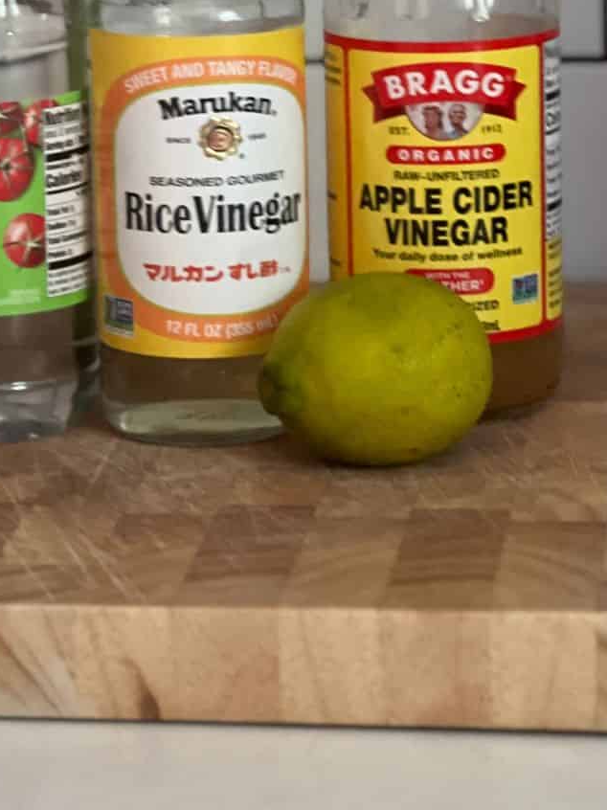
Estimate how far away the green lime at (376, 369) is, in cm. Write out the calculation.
Edges: (261, 369), (492, 369)
True size ≈ 6.6 cm
Apparent size = 492 - 261 = 231 px
Focal length ≈ 3400 px
Depth = focal length * true size / apparent size = 3400 * 6.6 / 231 = 97.1 cm
